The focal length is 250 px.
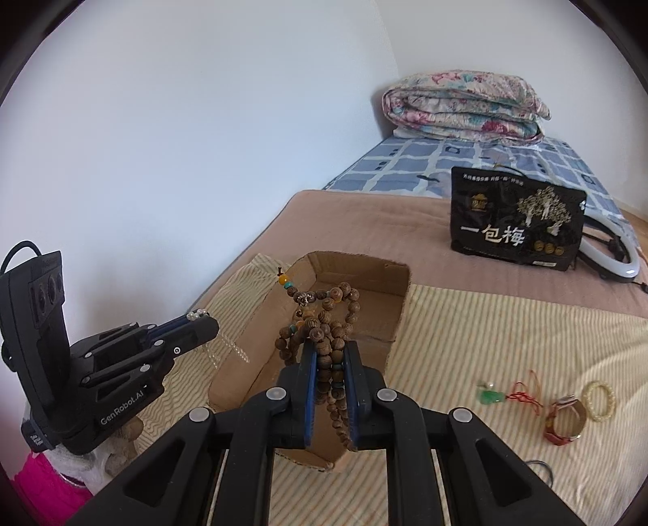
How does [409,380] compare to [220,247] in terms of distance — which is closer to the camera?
[409,380]

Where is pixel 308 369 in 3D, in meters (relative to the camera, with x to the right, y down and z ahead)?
(-0.007, 0.035, 0.094)

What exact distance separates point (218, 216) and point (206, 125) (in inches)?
8.11

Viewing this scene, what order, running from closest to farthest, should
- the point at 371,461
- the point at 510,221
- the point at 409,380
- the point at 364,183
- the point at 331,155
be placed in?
the point at 371,461, the point at 409,380, the point at 510,221, the point at 364,183, the point at 331,155

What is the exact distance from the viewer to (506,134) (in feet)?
2.231

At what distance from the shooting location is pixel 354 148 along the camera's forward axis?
85.4 cm

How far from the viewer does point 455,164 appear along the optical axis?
25.33 inches

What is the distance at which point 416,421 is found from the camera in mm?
62

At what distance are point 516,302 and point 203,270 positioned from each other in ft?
1.897

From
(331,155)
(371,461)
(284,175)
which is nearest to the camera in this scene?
(371,461)

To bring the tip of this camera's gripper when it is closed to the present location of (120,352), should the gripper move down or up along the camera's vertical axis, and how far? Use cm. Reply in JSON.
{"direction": "down", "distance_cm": 1.8}

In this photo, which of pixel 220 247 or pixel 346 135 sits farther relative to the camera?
pixel 346 135

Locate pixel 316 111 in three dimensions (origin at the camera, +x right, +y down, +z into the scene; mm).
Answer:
(-29, -528, 643)

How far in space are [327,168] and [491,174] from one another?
22.40 inches

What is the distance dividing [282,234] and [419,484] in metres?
0.546

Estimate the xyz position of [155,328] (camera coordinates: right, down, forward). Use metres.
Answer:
(-0.130, 0.036, 0.154)

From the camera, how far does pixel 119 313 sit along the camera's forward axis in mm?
344

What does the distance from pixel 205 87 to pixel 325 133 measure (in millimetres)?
428

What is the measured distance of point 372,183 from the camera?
2.186ft

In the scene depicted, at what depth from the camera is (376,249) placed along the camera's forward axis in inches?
17.28

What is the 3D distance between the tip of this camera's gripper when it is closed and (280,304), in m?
0.228

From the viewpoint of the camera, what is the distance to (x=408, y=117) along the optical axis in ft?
2.794

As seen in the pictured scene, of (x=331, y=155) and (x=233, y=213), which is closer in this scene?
(x=233, y=213)

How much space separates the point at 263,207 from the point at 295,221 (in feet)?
0.309

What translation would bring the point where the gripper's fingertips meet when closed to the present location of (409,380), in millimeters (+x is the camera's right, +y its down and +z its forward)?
(95, 78, 130)

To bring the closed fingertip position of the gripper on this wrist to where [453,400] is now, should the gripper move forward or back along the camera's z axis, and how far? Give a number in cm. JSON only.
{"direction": "forward", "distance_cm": 9.6}

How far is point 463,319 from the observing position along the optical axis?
0.291 metres
